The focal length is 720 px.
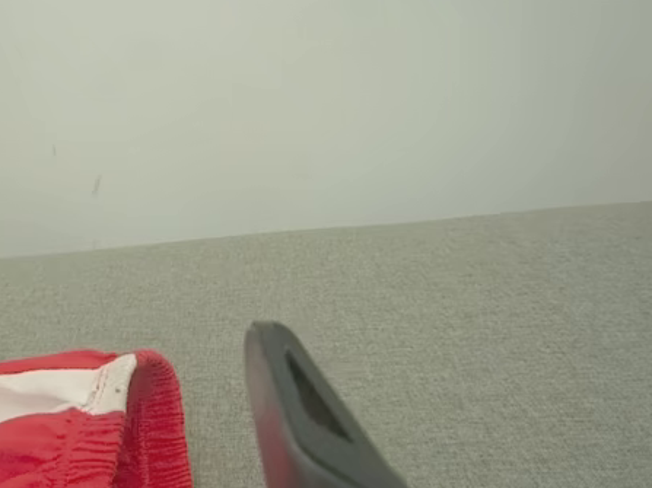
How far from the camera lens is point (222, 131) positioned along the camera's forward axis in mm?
630

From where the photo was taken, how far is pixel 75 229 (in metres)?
0.643

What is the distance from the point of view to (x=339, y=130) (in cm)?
64.1

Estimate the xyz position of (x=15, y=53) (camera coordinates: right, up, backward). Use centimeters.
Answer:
(-25.9, 16.6, -58.4)

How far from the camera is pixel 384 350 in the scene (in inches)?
13.43

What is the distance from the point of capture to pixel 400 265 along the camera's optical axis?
16.92 inches

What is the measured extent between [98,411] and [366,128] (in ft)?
1.533

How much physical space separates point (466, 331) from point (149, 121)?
369mm

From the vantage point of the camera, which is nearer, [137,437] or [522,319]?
[137,437]

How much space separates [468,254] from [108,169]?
0.334 meters

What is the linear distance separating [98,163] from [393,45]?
0.857ft

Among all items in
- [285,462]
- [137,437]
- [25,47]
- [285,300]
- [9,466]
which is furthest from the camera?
[25,47]

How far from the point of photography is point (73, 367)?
238mm

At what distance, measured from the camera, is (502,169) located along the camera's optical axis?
66.9 cm

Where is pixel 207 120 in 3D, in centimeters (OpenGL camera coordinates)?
(-10.1, 10.7, -62.5)

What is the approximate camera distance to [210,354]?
1.104ft

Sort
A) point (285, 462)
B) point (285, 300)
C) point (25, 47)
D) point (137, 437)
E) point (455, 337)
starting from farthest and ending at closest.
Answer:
point (25, 47)
point (285, 300)
point (455, 337)
point (137, 437)
point (285, 462)

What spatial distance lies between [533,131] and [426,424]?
1.378 feet

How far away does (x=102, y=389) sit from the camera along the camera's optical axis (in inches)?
8.59

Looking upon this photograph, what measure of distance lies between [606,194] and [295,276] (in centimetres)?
36.3

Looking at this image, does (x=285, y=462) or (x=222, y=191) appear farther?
(x=222, y=191)

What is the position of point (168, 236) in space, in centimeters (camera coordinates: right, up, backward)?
(-14.3, 0.9, -65.5)
